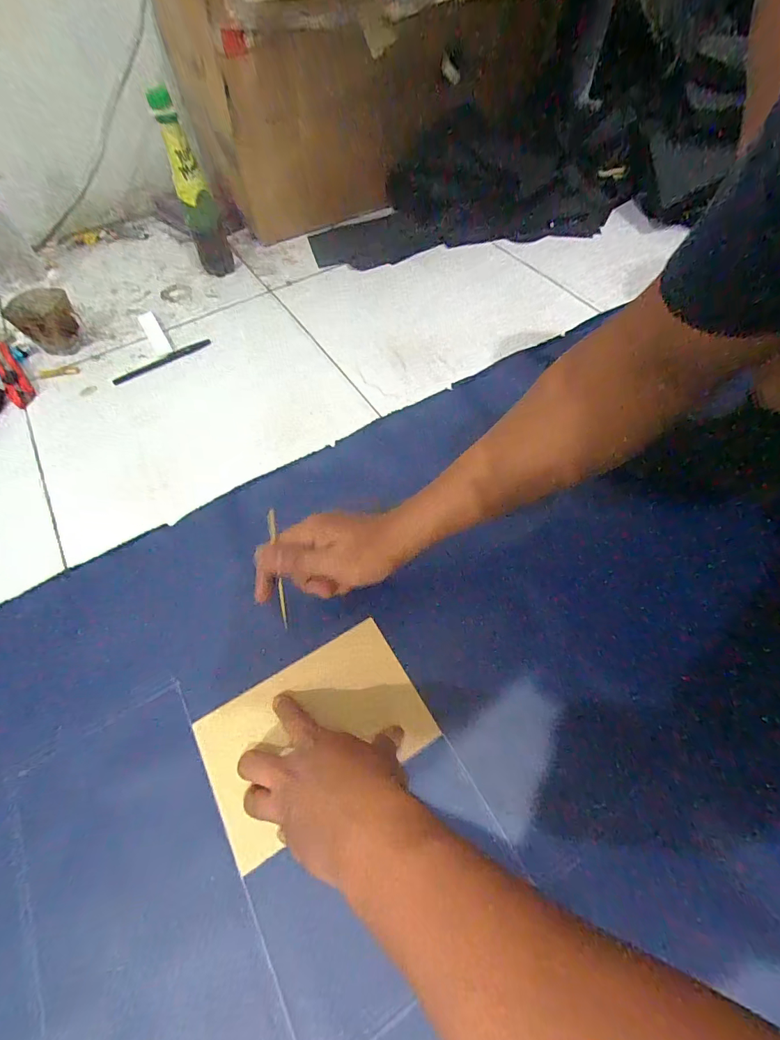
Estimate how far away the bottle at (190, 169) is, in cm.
65.1
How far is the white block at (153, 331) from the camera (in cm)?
64.7
